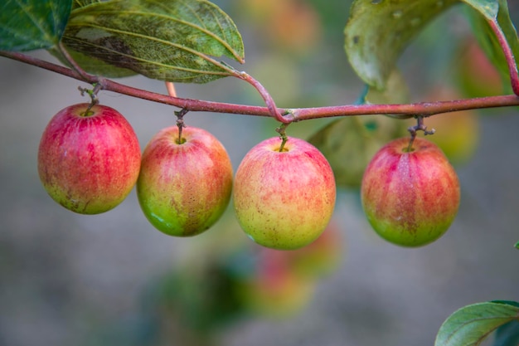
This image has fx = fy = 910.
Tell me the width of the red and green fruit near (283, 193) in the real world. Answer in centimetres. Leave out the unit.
3.2

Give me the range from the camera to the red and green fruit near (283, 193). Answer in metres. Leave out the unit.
0.277

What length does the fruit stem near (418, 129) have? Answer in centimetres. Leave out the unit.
1.3

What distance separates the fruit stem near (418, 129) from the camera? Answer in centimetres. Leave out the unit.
29.5

